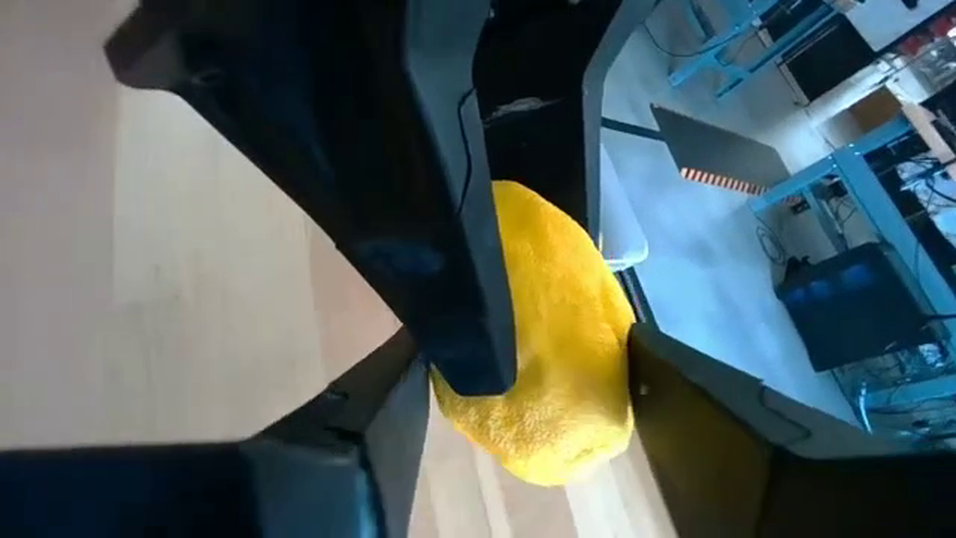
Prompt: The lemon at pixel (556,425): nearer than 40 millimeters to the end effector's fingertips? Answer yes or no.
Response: yes

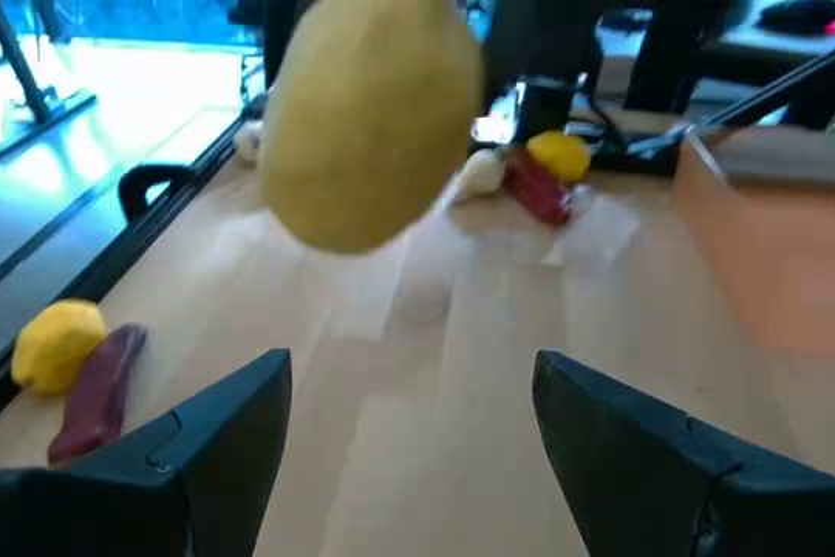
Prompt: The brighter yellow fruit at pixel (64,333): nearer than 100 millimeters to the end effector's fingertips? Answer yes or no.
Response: no

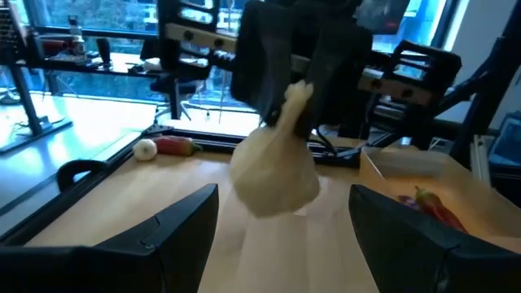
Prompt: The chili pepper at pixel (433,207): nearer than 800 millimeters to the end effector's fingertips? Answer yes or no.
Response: yes

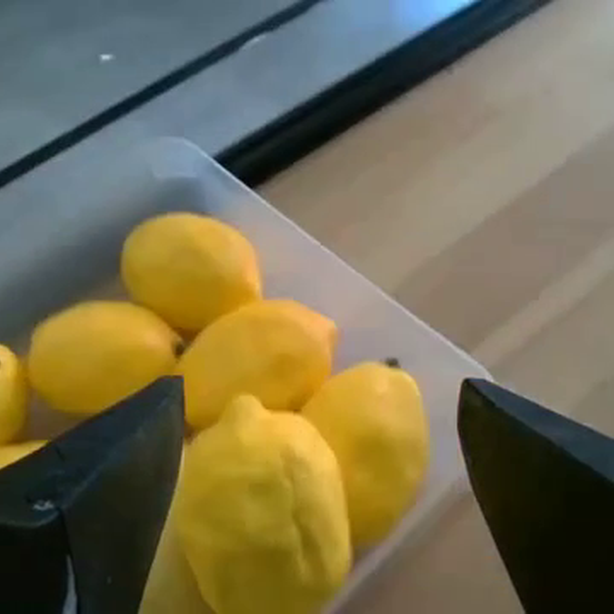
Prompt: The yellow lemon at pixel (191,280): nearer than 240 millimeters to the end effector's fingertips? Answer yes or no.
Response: yes

